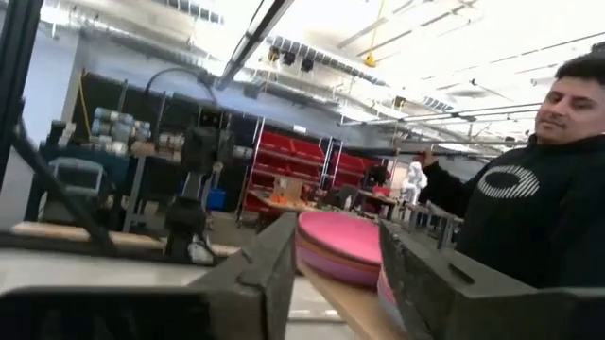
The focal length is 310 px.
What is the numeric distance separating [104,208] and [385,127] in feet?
14.233

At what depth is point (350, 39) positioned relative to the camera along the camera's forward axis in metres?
3.944

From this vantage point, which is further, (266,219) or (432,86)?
(432,86)

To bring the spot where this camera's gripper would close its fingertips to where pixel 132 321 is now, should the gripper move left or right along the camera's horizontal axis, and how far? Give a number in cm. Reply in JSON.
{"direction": "left", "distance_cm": 3.1}

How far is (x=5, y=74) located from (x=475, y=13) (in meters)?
3.613

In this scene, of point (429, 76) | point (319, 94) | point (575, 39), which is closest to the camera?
point (575, 39)

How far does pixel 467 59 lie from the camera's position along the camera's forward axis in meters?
3.775

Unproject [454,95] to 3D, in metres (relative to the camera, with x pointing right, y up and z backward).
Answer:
(2.339, 1.169, -4.710)

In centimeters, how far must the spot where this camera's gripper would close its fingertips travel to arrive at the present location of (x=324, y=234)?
38.5

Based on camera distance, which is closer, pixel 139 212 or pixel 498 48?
pixel 139 212

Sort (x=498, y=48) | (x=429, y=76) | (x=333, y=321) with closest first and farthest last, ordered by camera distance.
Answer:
1. (x=333, y=321)
2. (x=498, y=48)
3. (x=429, y=76)

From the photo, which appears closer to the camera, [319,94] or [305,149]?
[305,149]

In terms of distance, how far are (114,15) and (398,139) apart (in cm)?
458.3

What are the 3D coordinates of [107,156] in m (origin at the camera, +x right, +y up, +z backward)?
(-1.488, 0.113, -2.296)

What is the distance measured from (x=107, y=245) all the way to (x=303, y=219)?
0.445m

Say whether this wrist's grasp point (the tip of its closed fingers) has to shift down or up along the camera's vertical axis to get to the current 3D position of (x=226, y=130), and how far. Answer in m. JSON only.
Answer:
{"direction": "up", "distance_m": 0.097}

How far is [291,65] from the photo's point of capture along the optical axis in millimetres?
4604

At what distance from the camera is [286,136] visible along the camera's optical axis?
4.506 metres

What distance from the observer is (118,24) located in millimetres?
3942

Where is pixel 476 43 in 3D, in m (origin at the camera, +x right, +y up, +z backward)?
(1.965, 1.443, -3.427)

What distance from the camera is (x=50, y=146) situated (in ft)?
7.195

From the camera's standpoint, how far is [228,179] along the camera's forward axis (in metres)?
4.270

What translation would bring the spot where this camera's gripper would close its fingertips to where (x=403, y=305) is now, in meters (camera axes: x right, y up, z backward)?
(0.017, -0.019, 0.025)

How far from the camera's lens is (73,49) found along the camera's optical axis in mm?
4012

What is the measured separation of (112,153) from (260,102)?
2.907m

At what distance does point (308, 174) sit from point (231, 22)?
217.9 centimetres

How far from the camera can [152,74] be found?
4.404m
